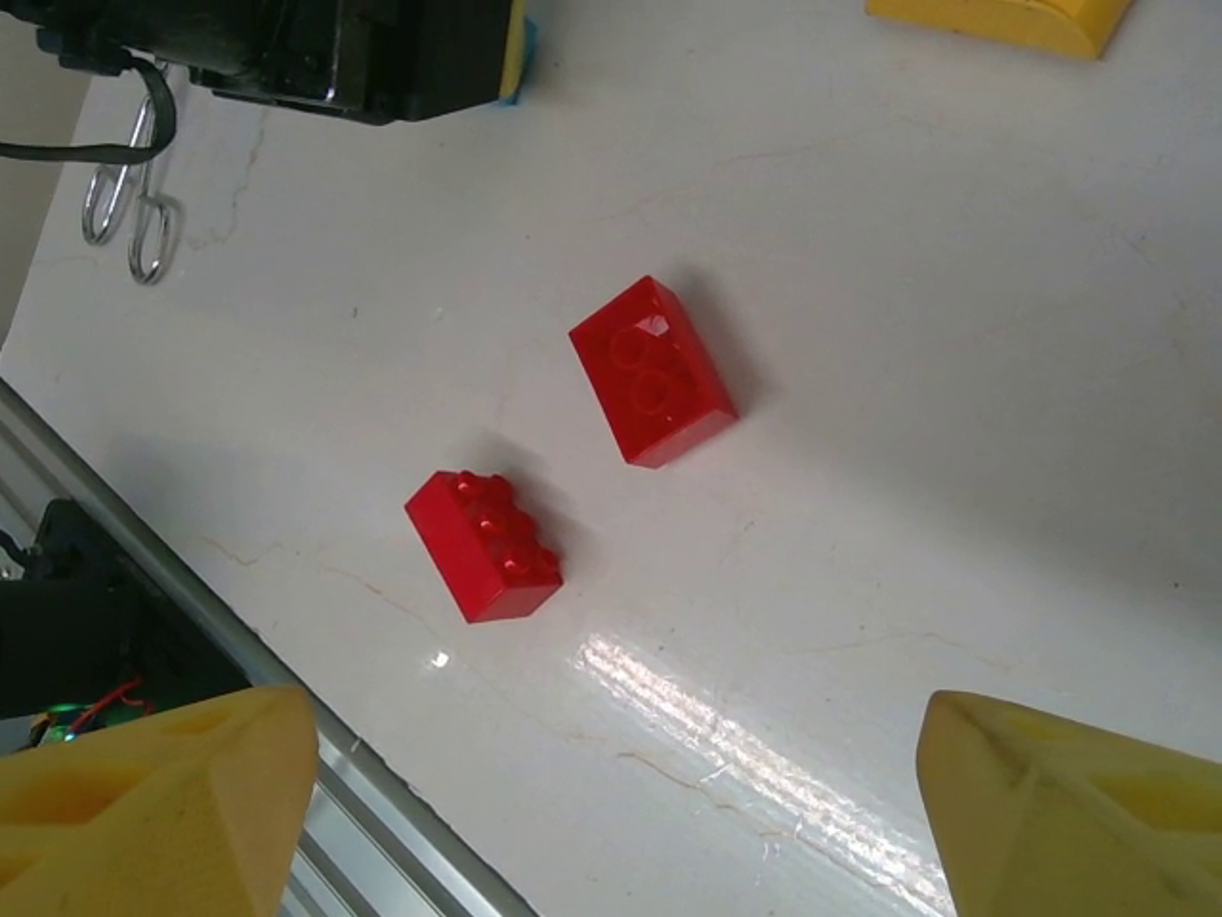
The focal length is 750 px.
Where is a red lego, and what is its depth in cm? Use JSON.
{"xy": [655, 381], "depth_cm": 22.0}
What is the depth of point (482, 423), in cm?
27.9
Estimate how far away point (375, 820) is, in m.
0.286
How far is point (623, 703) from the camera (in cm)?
23.8
